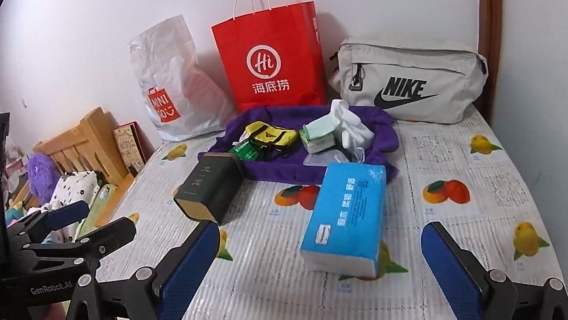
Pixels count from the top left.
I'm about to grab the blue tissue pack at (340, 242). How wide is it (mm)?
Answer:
Edge to edge, the blue tissue pack at (340, 242) spans 87 mm.
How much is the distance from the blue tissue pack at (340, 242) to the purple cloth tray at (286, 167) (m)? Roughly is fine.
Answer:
The actual distance between the blue tissue pack at (340, 242) and the purple cloth tray at (286, 167) is close to 0.19 m.
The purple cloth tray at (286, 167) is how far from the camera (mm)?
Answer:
The purple cloth tray at (286, 167) lies at roughly 416 mm from the camera.
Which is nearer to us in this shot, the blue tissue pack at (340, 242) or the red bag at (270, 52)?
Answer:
Of the blue tissue pack at (340, 242) and the red bag at (270, 52), the lower depth value goes to the blue tissue pack.
